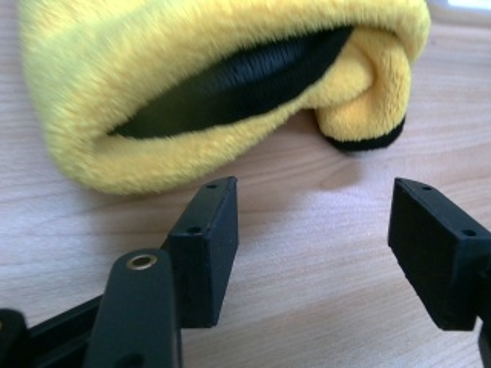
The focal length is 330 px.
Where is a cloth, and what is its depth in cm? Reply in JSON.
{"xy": [210, 78], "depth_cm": 9.8}
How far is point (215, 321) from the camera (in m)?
0.07
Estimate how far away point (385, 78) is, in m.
0.13
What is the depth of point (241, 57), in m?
0.10
